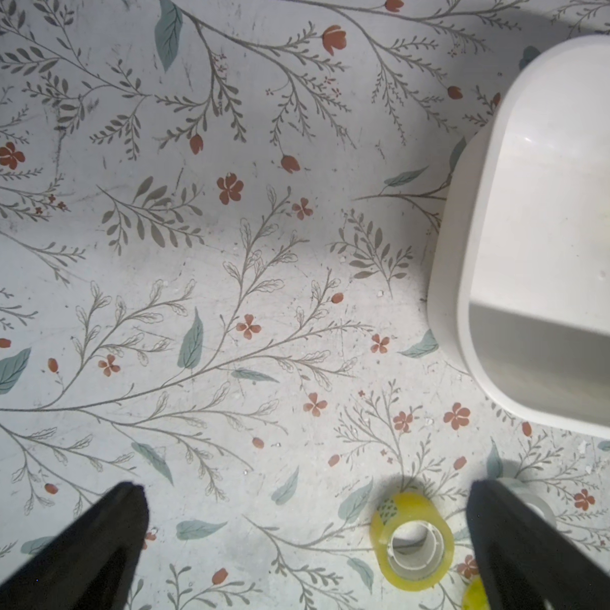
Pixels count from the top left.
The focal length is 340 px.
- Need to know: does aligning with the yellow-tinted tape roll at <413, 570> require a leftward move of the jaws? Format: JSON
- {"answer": false}
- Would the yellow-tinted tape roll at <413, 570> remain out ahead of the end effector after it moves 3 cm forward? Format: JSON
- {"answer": true}
